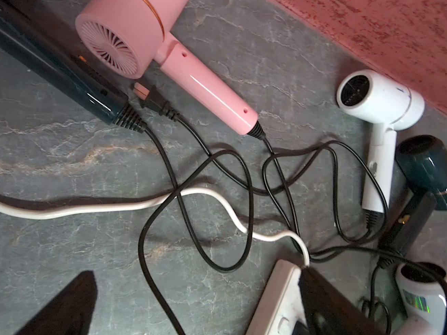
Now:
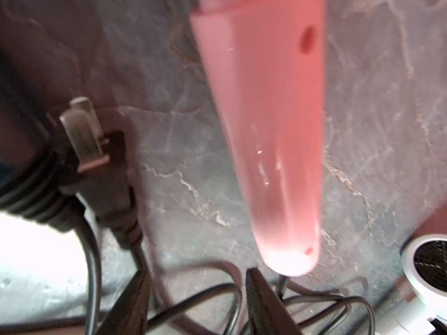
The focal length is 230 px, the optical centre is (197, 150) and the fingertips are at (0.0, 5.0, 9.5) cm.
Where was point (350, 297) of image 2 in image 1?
[325, 143]
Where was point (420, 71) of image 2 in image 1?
[246, 24]
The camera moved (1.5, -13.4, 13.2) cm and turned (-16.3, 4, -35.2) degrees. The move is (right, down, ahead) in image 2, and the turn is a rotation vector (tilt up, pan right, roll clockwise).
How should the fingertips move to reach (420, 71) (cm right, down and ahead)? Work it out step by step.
Same point in image 1: (246, 24)
Lens distortion: small, but non-square pixels can throw off triangulation
Depth by eye ≈ 14.6 cm
Right of the camera ≈ 14.3 cm
Down from the camera ≈ -4.7 cm
Offset = (right, down, depth) − fingertips = (14.3, -4.7, 14.6) − (0.0, 5.0, 9.5) = (14.3, -9.7, 5.1) cm
Between the fingers? no
